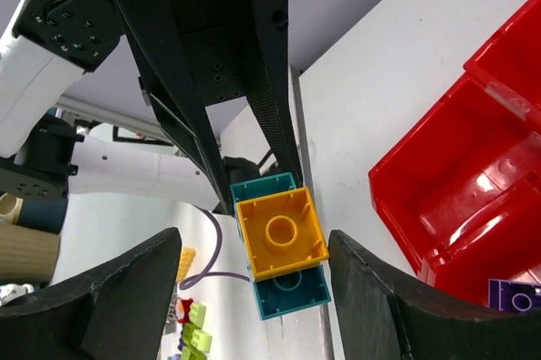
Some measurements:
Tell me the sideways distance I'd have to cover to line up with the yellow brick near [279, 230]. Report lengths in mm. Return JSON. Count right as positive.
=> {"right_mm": 11}
